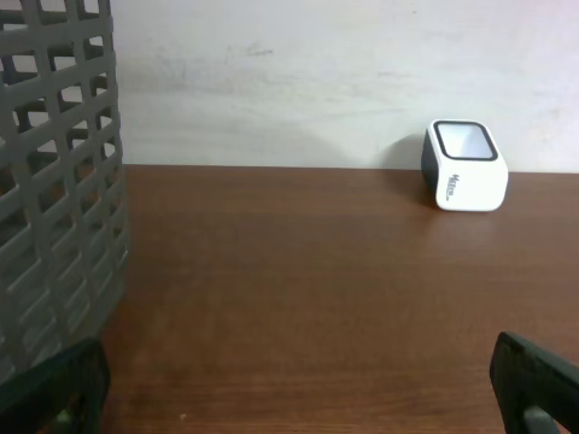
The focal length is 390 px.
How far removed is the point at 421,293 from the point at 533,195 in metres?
0.306

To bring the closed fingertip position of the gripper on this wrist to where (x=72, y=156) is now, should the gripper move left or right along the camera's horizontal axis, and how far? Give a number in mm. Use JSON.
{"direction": "left", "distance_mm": 135}

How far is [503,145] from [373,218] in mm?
285

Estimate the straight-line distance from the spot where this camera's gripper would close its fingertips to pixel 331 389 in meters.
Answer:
0.208

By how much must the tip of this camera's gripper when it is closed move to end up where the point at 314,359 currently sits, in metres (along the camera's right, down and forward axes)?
(0.017, 0.077, 0.208)

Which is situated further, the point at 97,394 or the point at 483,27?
the point at 483,27

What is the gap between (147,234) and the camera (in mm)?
457

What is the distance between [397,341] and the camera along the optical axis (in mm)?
319

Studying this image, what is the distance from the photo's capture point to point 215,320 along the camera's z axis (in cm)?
33.9

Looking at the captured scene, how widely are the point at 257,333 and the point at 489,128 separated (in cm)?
48.9

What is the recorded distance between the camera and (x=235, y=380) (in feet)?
0.943

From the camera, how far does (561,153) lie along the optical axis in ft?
1.999

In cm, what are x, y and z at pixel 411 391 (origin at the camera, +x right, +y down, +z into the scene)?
(8.9, 12.6, 27.9)

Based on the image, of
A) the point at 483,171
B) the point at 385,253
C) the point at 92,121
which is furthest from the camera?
the point at 483,171

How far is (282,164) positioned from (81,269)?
0.404m

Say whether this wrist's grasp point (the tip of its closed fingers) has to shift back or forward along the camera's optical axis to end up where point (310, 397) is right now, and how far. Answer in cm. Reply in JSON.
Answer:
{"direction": "forward", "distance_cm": 18.0}

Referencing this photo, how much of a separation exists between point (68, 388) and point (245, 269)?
321mm

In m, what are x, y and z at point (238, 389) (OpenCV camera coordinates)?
(-0.037, 0.124, 0.280)

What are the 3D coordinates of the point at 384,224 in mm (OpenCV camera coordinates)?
(117, 10, 480)

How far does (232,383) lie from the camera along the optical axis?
28.4cm

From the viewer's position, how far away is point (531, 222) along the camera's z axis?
0.485 meters

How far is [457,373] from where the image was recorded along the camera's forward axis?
0.292 m

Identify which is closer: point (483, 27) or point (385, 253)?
point (385, 253)

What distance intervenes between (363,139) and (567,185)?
0.320m

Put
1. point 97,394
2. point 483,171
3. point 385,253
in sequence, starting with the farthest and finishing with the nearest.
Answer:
point 483,171 → point 385,253 → point 97,394

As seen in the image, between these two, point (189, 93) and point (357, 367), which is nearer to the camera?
point (357, 367)

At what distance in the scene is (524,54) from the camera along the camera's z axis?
540mm
